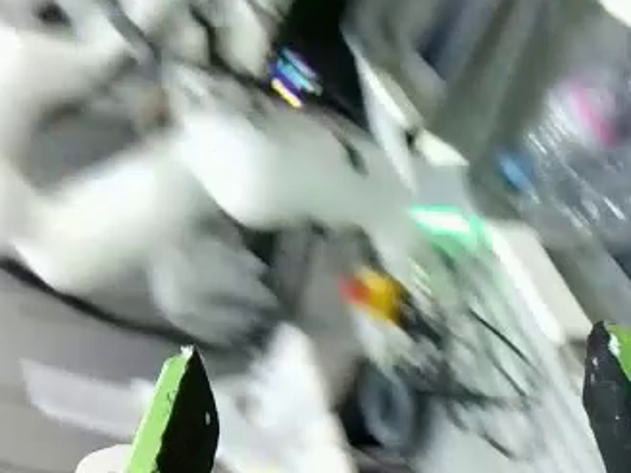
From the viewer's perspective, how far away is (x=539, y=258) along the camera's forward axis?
563 mm

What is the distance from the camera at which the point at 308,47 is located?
2.119m

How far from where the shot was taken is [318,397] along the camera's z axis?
44.75 inches

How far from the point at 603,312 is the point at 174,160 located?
1.861 ft

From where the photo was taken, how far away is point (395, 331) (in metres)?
1.129

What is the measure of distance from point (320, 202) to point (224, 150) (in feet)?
0.482

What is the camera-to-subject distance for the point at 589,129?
1.786ft

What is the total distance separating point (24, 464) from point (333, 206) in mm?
2532

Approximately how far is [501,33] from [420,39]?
10.59 inches

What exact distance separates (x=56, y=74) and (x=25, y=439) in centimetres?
251.7

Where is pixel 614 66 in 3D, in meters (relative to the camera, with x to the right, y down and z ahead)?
(0.263, -0.149, 0.567)

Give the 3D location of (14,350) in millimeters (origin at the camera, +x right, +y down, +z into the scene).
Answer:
(-1494, 577, 3241)

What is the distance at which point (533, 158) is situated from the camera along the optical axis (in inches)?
24.40

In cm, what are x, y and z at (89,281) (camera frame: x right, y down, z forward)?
(-29.3, 6.0, 87.8)

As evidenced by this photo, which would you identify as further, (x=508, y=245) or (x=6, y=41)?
(x=6, y=41)

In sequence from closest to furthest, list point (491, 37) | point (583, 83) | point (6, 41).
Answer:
point (583, 83) < point (491, 37) < point (6, 41)

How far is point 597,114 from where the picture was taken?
537mm

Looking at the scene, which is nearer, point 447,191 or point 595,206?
point 595,206

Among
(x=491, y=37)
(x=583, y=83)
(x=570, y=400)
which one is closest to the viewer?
(x=583, y=83)

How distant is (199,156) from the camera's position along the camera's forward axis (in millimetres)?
872

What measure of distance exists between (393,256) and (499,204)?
444 millimetres

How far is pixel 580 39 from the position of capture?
1.892 feet

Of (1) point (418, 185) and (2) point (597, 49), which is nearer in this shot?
(2) point (597, 49)
